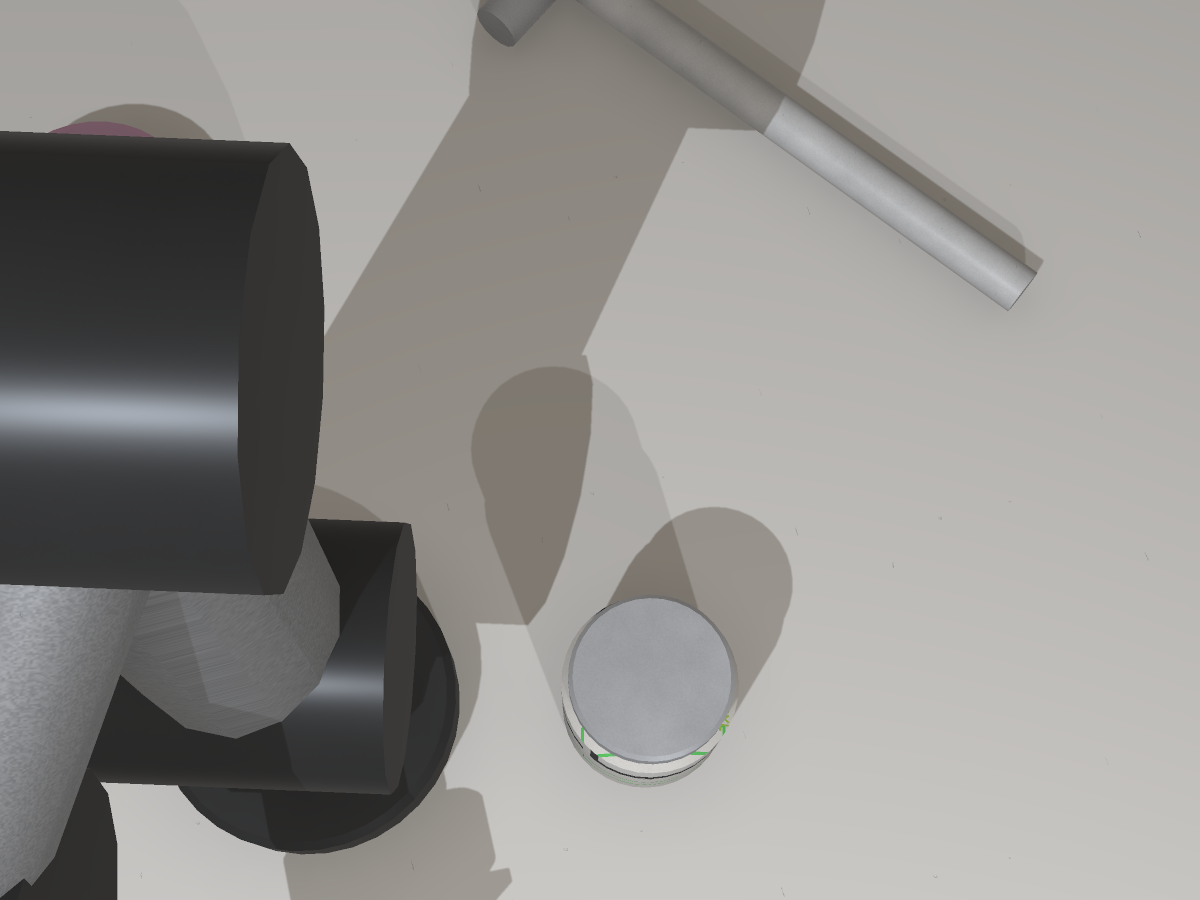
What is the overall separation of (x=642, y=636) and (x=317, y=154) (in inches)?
13.51

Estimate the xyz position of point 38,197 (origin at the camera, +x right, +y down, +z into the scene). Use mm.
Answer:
(-122, -55, 365)

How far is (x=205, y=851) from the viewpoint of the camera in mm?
811

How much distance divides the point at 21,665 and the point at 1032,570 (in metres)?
0.573

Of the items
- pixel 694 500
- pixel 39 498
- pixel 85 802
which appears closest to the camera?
pixel 39 498

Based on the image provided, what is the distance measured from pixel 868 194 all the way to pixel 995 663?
25.3 cm

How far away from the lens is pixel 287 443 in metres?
0.411

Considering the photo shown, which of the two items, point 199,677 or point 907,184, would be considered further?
point 907,184

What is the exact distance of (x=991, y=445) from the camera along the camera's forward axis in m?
0.873

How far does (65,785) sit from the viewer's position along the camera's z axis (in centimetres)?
45.7

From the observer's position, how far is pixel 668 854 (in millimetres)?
813

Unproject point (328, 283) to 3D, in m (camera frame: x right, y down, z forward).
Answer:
(-0.144, -0.088, 0.895)

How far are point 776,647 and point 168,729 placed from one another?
32.9 cm

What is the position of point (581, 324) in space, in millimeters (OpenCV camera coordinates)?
(-10, -66, 890)

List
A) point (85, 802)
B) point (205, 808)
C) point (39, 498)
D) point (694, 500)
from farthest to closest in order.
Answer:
1. point (694, 500)
2. point (205, 808)
3. point (85, 802)
4. point (39, 498)

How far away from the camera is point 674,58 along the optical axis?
2.996 feet

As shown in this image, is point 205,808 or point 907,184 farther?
point 907,184

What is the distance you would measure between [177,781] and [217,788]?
135 mm

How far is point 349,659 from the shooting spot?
0.620 meters

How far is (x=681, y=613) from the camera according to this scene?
74.9cm

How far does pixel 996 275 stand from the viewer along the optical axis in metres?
0.875

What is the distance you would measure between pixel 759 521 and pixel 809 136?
8.20 inches
